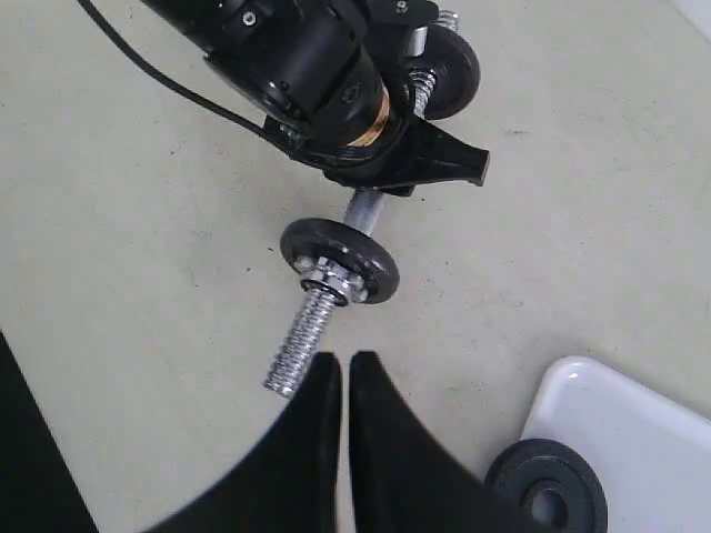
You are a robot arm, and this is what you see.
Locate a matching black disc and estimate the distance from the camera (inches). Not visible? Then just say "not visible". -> (338, 260), 12.7 inches
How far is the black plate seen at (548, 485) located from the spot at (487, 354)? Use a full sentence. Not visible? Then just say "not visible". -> The estimated distance from the spot at (487, 354) to the black plate seen at (548, 485) is 4.0 inches.
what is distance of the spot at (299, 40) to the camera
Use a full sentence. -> Relative to the camera, the spot at (299, 40) sits at a depth of 9.1 inches.
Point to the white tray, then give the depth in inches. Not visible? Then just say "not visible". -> (628, 422), 17.1 inches
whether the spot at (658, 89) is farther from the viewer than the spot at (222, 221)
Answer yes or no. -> yes
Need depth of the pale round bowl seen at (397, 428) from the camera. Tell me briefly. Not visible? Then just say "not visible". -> not visible
